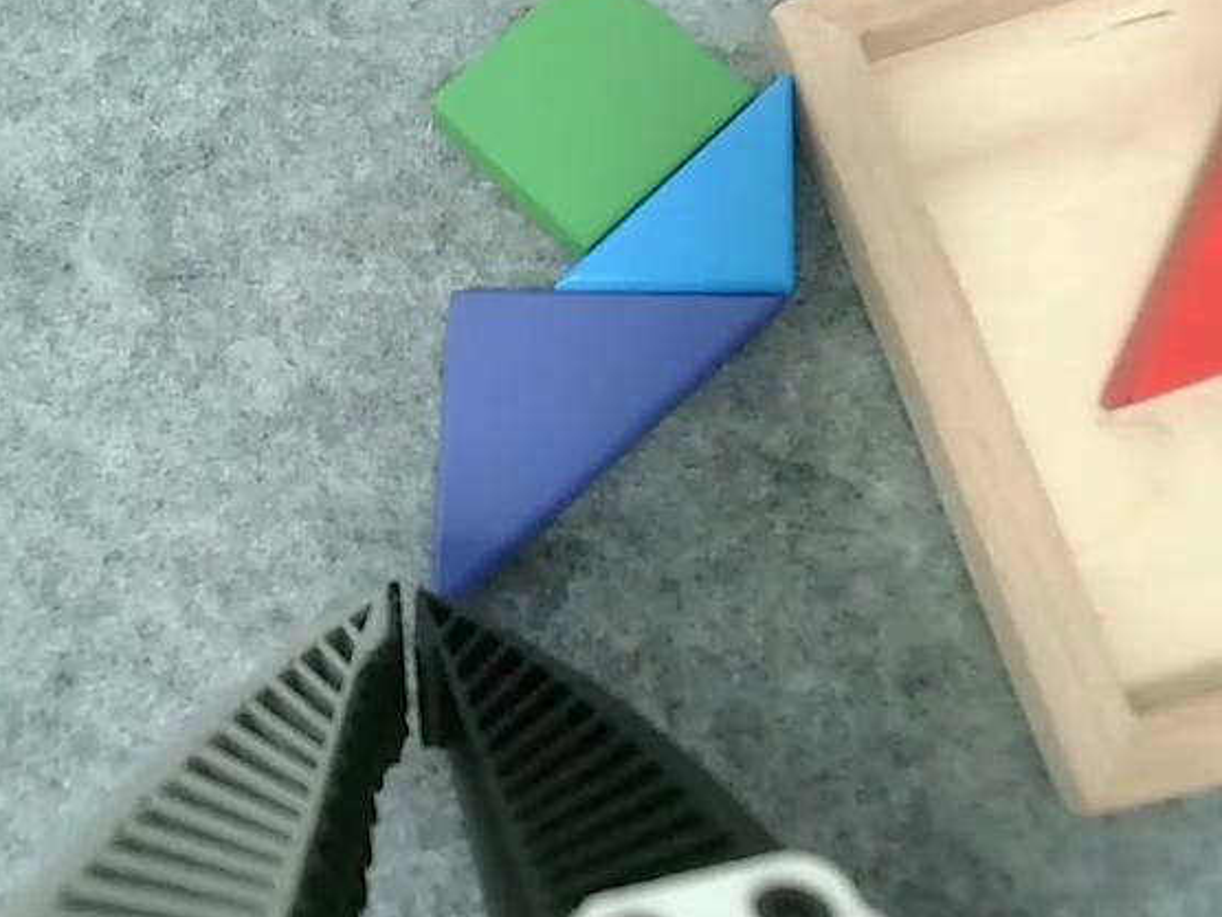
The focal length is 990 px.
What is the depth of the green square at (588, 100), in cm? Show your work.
Actual size: about 3.6 cm
Edges: (499, 184), (673, 22)
Size in pixels = sqrt((673 - 499)^2 + (184 - 22)^2) = 238 px
Depth = focal length * actual size / size in pixels = 990 * 3.6 / 238 = 15.0 cm
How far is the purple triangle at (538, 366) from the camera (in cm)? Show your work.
Actual size: about 3.3 cm
Edges: (469, 290), (620, 456)
Size in pixels = sqrt((620 - 469)^2 + (456 - 290)^2) = 224 px
Depth = focal length * actual size / size in pixels = 990 * 3.3 / 224 = 14.6 cm
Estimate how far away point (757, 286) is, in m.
0.140
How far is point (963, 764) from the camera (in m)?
0.131
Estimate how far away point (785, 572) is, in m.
0.139
